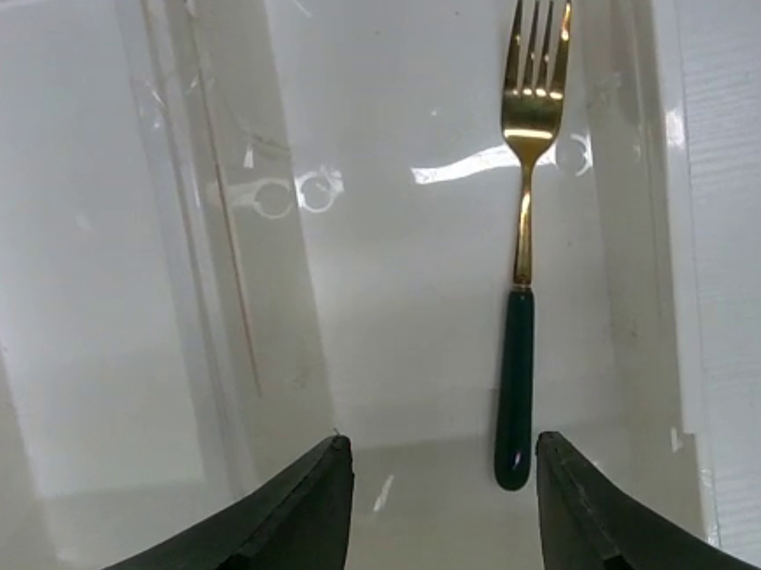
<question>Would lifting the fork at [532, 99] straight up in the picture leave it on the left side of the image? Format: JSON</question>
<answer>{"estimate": "no"}</answer>
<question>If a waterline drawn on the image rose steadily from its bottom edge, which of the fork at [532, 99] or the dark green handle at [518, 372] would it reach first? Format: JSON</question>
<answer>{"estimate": "the dark green handle"}</answer>
